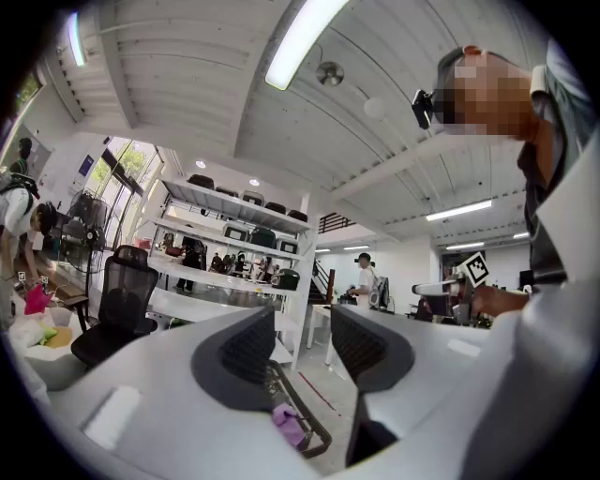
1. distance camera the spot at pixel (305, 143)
171.7 centimetres.
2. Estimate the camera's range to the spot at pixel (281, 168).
224.8 centimetres.
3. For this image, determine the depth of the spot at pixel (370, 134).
135.9 centimetres.
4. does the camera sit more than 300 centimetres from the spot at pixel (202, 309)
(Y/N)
N.
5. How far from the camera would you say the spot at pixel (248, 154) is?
198.3 centimetres.
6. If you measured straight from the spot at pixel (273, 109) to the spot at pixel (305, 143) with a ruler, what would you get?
62.2 centimetres.
